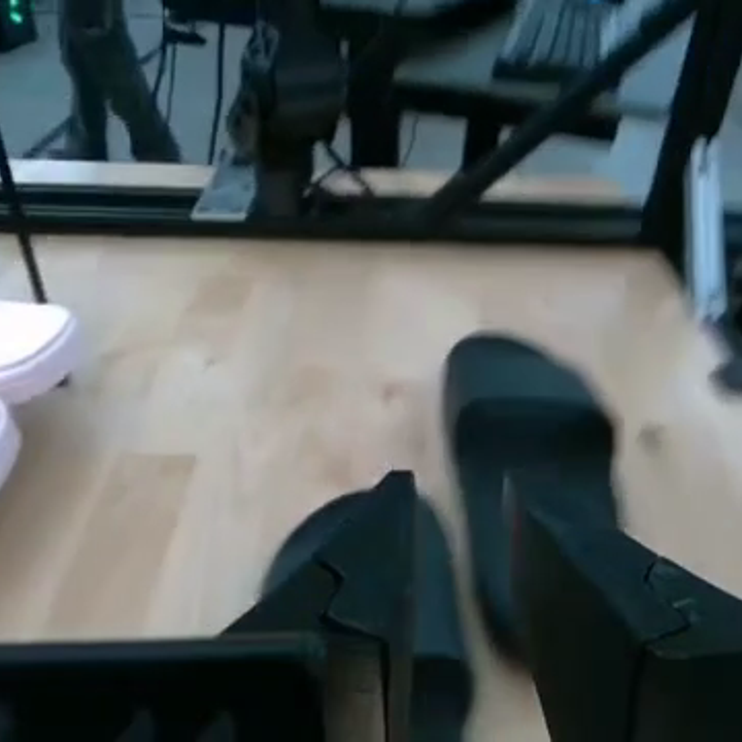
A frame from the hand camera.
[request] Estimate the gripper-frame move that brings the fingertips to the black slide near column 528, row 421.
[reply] 6.2cm right, 9.6cm down, 25.0cm forward.
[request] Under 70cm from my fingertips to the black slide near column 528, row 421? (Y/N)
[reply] Y.
